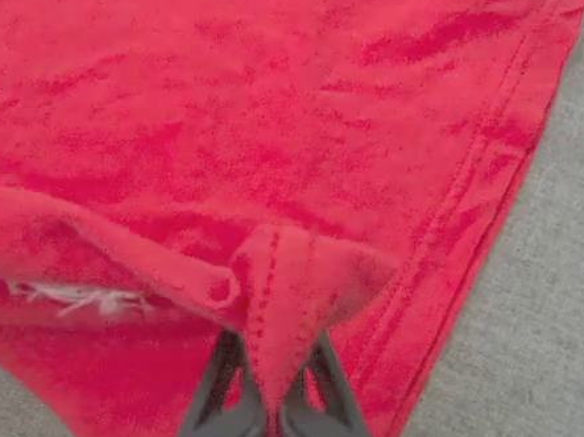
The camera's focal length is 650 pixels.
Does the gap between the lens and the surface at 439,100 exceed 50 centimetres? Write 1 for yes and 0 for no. 0
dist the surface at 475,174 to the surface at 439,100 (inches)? Just about 1.2 inches.
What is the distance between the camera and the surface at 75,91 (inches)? Its depth is about 8.7 inches.
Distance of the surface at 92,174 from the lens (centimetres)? Maybe 20.8 centimetres.
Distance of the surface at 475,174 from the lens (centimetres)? 21.7 centimetres.
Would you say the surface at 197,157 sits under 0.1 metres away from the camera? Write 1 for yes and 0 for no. 0
